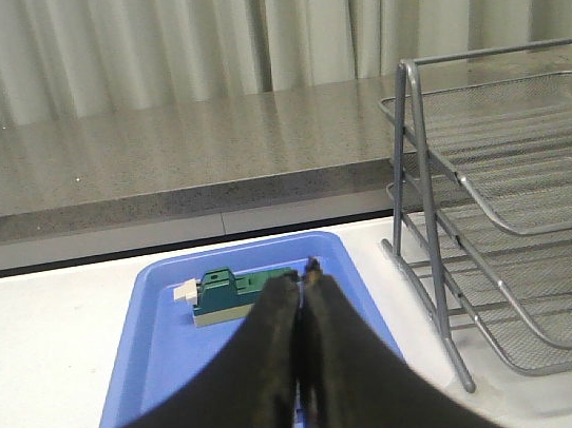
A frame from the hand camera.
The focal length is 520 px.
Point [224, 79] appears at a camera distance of 131 cm.
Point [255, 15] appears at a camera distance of 123 cm.
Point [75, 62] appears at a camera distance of 124 cm.
